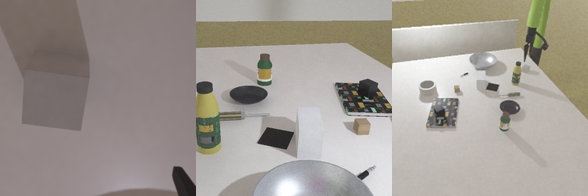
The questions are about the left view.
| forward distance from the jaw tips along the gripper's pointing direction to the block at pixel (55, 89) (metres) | 0.063 |
